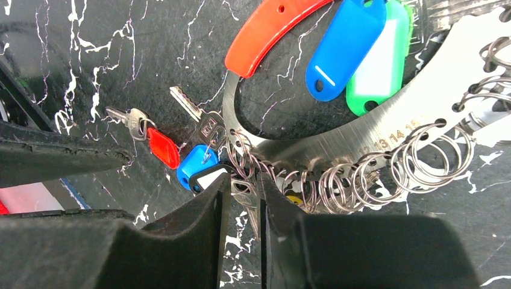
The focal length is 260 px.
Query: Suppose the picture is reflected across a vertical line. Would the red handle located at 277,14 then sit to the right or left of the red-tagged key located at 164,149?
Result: left
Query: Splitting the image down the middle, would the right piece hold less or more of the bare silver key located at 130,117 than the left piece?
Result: less
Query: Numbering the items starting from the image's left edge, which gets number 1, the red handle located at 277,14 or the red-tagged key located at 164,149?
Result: the red-tagged key
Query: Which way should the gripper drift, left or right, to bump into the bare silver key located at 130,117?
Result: left
